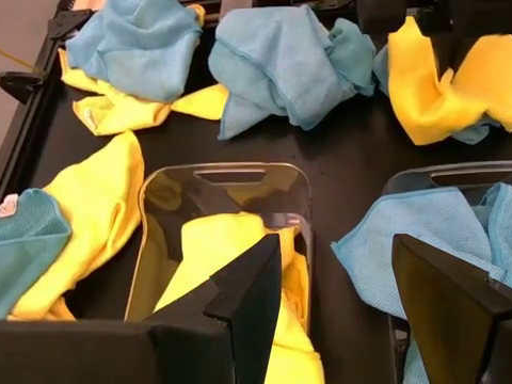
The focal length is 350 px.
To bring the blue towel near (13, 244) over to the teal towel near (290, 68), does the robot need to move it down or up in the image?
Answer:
up
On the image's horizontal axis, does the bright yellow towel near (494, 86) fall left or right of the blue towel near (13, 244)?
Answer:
right
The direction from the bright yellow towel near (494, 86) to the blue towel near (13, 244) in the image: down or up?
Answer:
down
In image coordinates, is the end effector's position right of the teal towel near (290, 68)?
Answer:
yes
